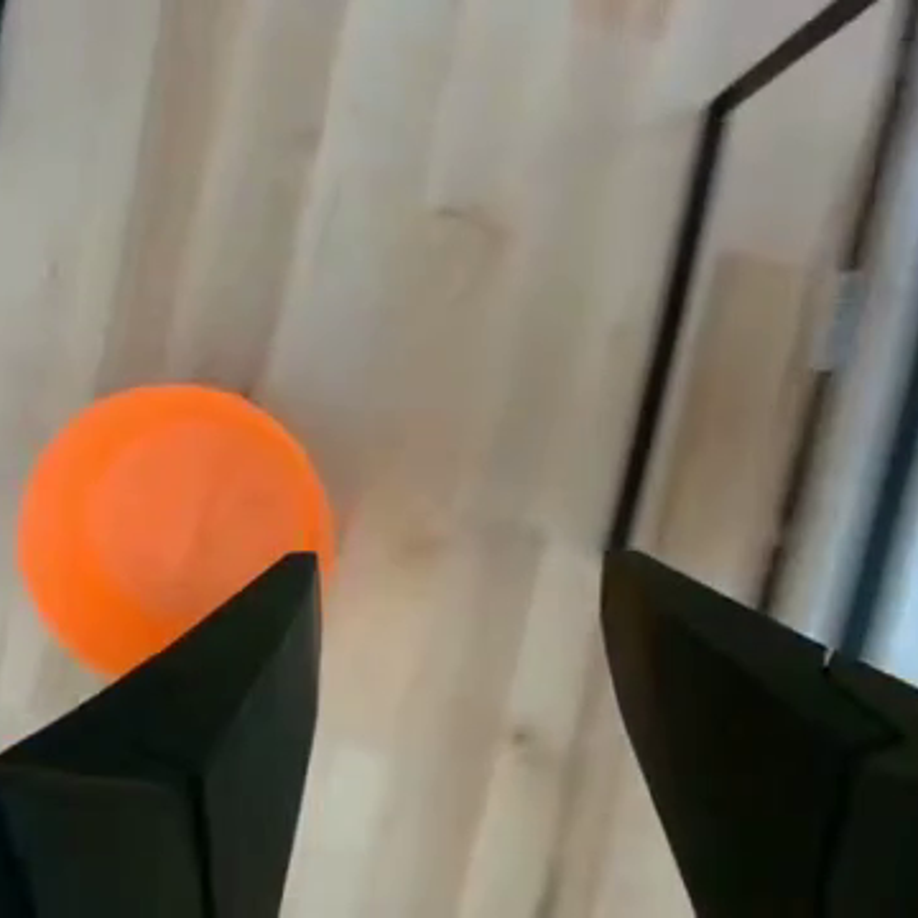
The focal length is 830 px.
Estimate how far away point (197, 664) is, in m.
0.07
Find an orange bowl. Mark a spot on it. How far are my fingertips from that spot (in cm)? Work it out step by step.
Where the fingertips would meet: pixel (482, 602), depth ≈ 10.9 cm
Orange bowl: pixel (177, 495), depth ≈ 35.6 cm
Ahead = object depth - fingertip depth = 35.6 - 10.9 = 24.7 cm
Right of the fingertips ≈ -10.7 cm
Down from the fingertips ≈ -0.3 cm
Straight-line distance = sqrt(ahead^2 + right^2 + down^2) = sqrt(24.7^2 + (-10.7)^2 + (-0.3)^2) = 26.9 cm
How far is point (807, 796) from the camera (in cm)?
6.5
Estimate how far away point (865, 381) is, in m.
0.21
